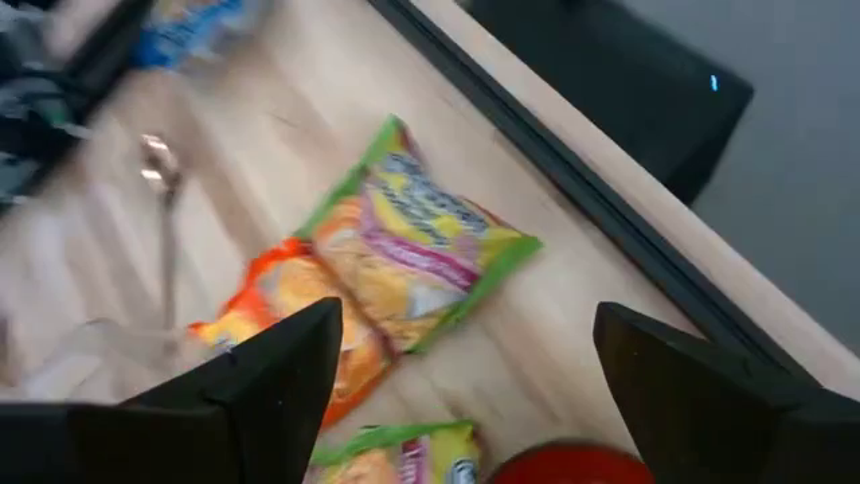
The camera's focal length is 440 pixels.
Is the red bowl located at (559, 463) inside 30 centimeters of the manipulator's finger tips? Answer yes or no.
Yes.
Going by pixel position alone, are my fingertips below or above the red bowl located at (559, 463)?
Above.
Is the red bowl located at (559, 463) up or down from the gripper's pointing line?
Down.
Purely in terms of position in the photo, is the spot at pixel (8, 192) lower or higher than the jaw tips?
Higher.
